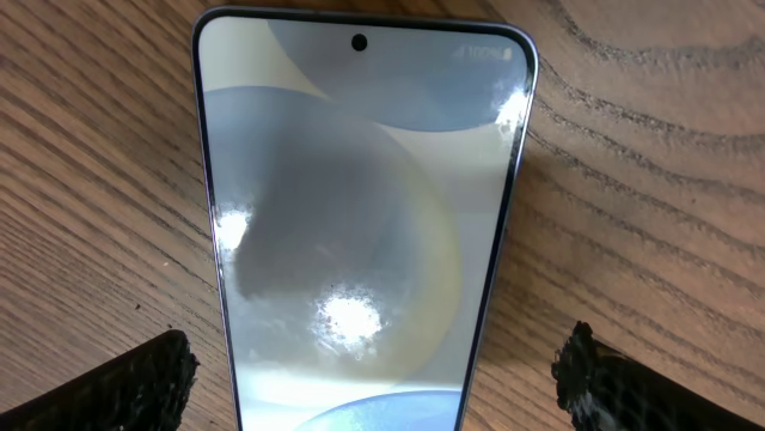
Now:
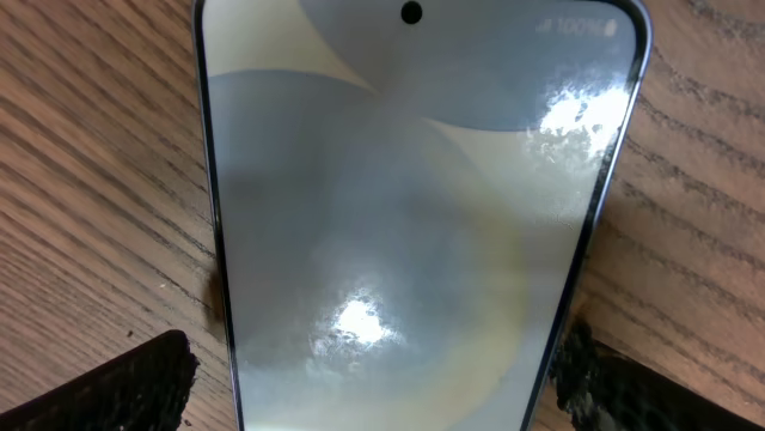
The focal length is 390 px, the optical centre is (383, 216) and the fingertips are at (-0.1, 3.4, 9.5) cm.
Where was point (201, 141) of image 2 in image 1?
[198, 143]
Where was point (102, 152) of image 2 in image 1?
[115, 152]
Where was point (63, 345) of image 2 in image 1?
[79, 318]
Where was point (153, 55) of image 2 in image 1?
[158, 74]
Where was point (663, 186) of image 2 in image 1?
[567, 174]
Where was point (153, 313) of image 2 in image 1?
[158, 288]
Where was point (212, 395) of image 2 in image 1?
[209, 360]
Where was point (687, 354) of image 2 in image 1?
[599, 311]
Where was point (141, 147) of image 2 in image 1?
[148, 148]
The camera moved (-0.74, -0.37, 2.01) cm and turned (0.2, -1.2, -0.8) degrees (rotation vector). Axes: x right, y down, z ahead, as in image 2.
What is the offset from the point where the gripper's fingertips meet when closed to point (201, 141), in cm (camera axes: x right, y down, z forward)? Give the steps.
Same point in image 1: (198, 143)
Lens distortion: small
Corrected for the turn = (198, 143) rotated by (-0.2, 1.2, 0.8) degrees = (209, 143)
Disparity in x = 209 - 201 = 8 px, too small to triangulate
Depth: about 8.3 cm
Right of the camera = (x - centre x) * depth / focal length = (201 - 383) * 8.3 / 390 = -3.9 cm
Down from the camera = (y - centre y) * depth / focal length = (141 - 216) * 8.3 / 390 = -1.6 cm
From the fingertips = (right, down, depth) - fingertips = (-3.9, -1.6, 8.3) - (-0.1, 3.4, 9.5) = (-3.8, -5.0, -1.2) cm
Between the fingers? no
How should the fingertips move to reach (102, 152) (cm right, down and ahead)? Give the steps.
Same point in image 1: (115, 152)
Lens distortion: small
Corrected for the turn = (115, 152) rotated by (-0.2, 1.2, 0.8) degrees = (128, 151)
Disparity in x = 128 - 102 = 26 px
Pixels from centre = 128 - 383 = -255 px
Depth = (focal length * move right - pixels from centre * move ahead) / disparity = (390 * (-0.74) - (-255) * 2.01) / 26 = (-288.6 - (-512.55)) / 26 = 223.95 / 26 = 8.6 cm
Right of the camera = (x - centre x) * depth / focal length = (102 - 383) * 8.6 / 390 = -6.2 cm
Down from the camera = (y - centre y) * depth / focal length = (152 - 216) * 8.6 / 390 = -1.4 cm
From the fingertips = (right, down, depth) - fingertips = (-6.2, -1.4, 8.6) - (-0.1, 3.4, 9.5) = (-6.1, -4.8, -0.9) cm
Between the fingers? no
